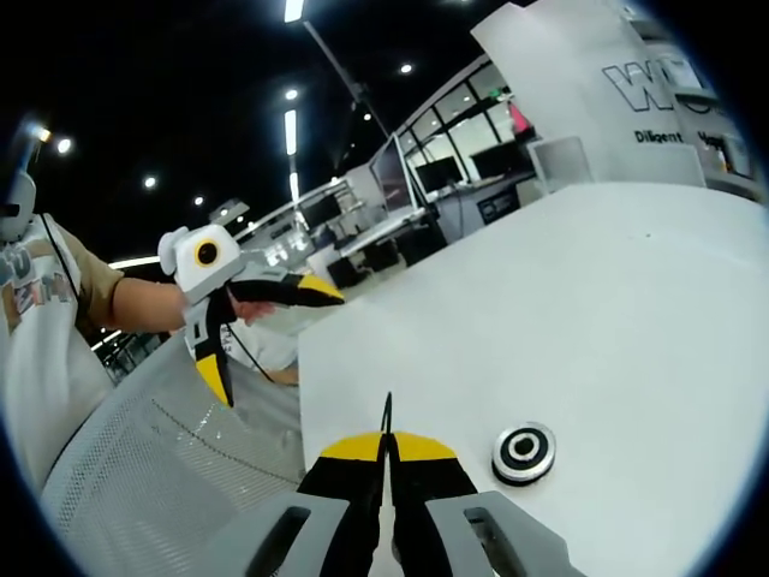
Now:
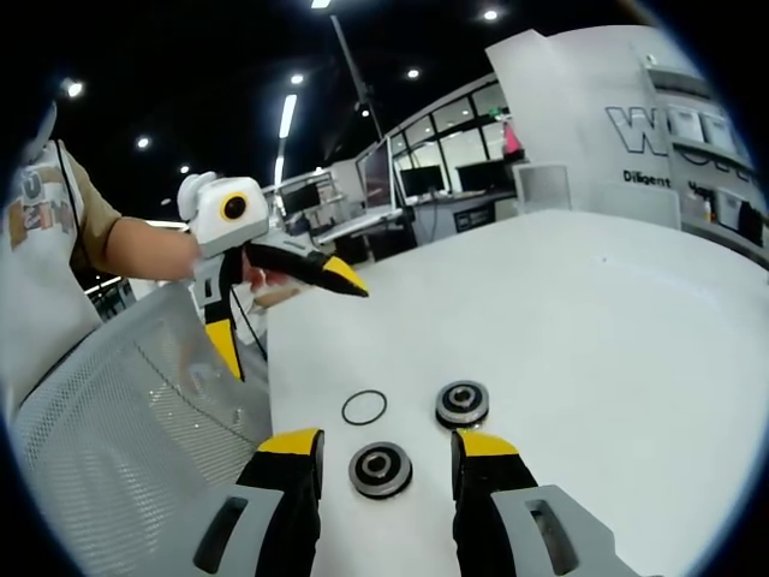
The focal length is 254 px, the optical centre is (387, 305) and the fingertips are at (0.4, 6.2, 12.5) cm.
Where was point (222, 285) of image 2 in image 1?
[210, 325]
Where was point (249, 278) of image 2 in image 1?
[241, 313]
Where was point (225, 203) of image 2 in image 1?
[197, 252]
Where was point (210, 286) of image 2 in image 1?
[199, 328]
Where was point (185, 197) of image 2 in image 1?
[164, 254]
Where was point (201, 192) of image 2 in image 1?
[176, 247]
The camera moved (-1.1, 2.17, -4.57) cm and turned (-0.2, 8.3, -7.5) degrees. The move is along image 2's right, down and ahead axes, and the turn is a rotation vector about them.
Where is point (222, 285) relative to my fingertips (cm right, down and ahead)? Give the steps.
Match in image 1: (210, 325)
Lens distortion: significant, but it mostly cancels in the depth
Without the rotation = (210, 325) rotated by (0.2, -8.3, 7.5) degrees = (148, 298)
Parallax in x = 148 - 222 = -74 px
Pixels from centre = 148 - 387 = -239 px
Depth = (focal length * move right - pixels from centre * move ahead) / parallax = (254 * (-1.1) - (-239) * (-4.57)) / (-74) = (-279.4 - 1092.23) / (-74) = -1371.63 / (-74) = 18.5 cm
Right of the camera ~ -14.1 cm
Down from the camera ~ -1.7 cm
From the fingertips = (right, down, depth) - fingertips = (-14.1, -1.7, 18.5) - (0.4, 6.2, 12.5) = (-14.5, -7.9, 6.0) cm
Would closing now pinch that exact spot? no
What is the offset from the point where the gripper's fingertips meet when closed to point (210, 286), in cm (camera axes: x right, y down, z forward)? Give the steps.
Match in image 1: (199, 328)
Lens distortion: too large to triangulate
Estimated depth ~ 17.9 cm
Right of the camera ~ -15.1 cm
Down from the camera ~ -1.6 cm
From the fingertips = (right, down, depth) - fingertips = (-15.1, -1.6, 17.9) - (0.4, 6.2, 12.5) = (-15.5, -7.8, 5.4) cm
Would closing now pinch that exact spot? no
